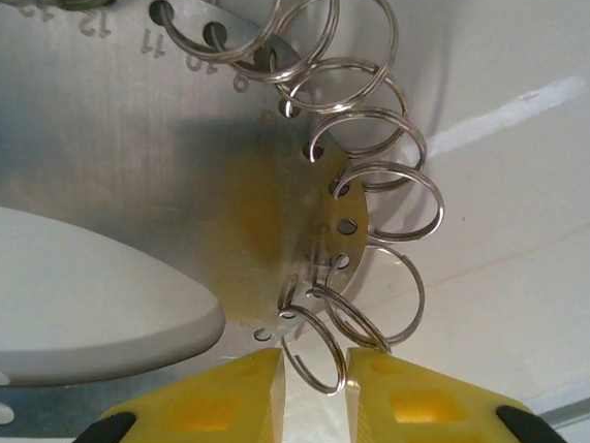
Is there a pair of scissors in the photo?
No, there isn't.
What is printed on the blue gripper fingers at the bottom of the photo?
The gripper fingers are yellow, not blue, and no printing is visible on them.
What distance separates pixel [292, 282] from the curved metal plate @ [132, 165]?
4.4 centimetres
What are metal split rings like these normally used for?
Holding keys or tags together
